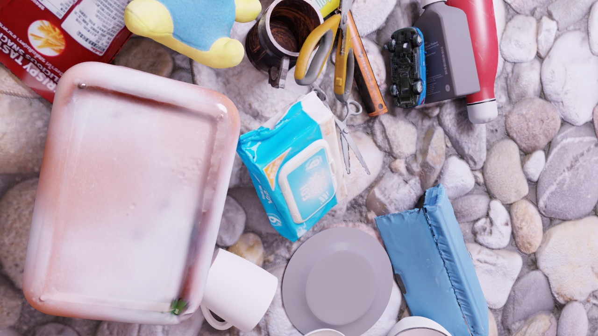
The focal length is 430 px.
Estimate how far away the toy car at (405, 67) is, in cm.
65.3
